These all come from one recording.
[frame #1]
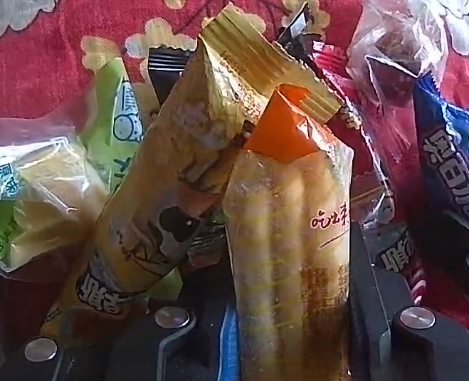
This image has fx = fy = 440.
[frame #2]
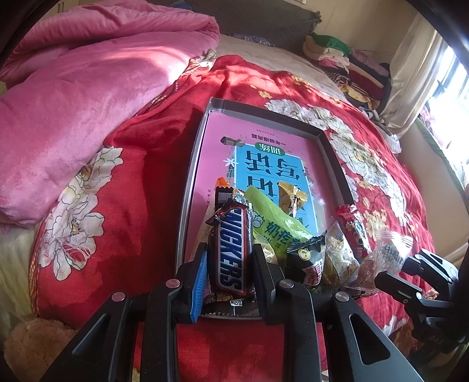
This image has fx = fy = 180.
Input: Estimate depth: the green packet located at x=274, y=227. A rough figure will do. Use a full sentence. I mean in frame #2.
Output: The distance between the lens and the green packet located at x=274, y=227 is 150 mm.
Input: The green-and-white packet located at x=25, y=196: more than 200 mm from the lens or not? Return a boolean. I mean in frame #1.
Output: False
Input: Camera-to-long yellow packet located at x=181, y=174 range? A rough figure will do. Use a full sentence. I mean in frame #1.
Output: The camera is separated from the long yellow packet located at x=181, y=174 by 92 mm.
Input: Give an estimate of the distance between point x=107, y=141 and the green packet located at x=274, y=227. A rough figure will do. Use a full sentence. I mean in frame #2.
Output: Measured in 3D, the distance from point x=107, y=141 to the green packet located at x=274, y=227 is 242 mm.
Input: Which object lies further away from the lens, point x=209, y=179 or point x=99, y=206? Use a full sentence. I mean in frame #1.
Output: Comparing how far point x=209, y=179 and point x=99, y=206 are from the camera, the farther is point x=99, y=206.
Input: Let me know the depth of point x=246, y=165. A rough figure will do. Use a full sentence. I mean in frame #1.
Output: Measured from the camera, point x=246, y=165 is 86 mm away.
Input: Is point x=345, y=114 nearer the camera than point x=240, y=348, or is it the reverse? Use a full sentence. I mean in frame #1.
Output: Point x=345, y=114 and point x=240, y=348 differ in depth, and the closer of them is point x=240, y=348.
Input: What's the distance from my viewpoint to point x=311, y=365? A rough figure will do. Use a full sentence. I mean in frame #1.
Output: The image puts point x=311, y=365 at a depth of 91 mm.
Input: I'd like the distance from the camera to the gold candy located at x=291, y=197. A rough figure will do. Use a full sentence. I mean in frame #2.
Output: From the lens, the gold candy located at x=291, y=197 is about 182 mm away.
